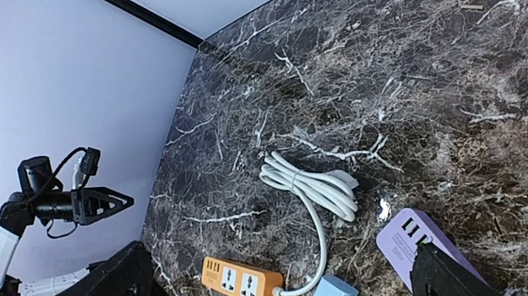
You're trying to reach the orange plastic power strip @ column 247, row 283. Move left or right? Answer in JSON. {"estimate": "left"}
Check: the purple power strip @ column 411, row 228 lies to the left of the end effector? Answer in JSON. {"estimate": false}
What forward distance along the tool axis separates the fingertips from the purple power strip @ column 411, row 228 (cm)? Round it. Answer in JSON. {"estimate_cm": 12}
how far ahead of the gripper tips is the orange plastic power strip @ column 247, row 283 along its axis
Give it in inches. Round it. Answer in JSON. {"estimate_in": 7}
